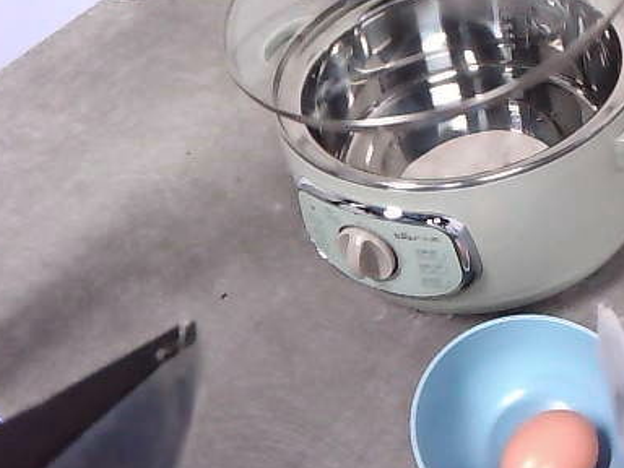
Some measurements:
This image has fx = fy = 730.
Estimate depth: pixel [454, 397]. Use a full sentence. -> The distance between the lens and pixel [454, 397] is 405 mm.
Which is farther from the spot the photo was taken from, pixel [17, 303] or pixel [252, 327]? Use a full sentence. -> Of pixel [17, 303] and pixel [252, 327], the camera is farther from pixel [17, 303].
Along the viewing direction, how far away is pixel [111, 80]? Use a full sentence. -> The depth of pixel [111, 80] is 803 mm.
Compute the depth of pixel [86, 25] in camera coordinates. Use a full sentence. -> The depth of pixel [86, 25] is 903 mm.
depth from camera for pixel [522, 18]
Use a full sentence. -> Looking through the camera, pixel [522, 18] is about 488 mm away.
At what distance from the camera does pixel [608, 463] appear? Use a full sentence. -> Looking through the camera, pixel [608, 463] is about 366 mm away.
